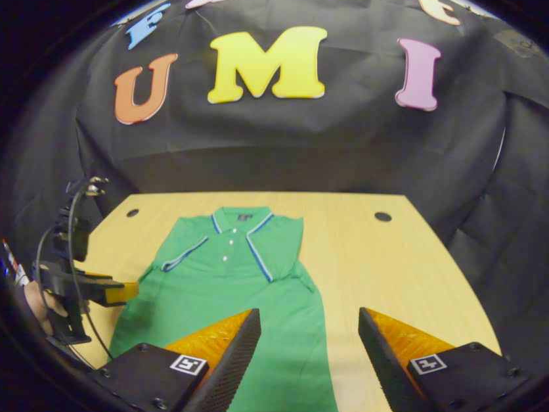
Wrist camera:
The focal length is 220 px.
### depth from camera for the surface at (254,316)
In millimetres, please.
About 127 mm

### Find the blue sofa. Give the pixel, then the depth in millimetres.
I can't answer that: there isn't a blue sofa in the photo.

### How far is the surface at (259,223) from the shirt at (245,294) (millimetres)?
About 257 mm

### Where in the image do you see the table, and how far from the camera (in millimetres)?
(412,275), 349 mm

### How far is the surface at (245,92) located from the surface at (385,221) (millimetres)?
About 600 mm

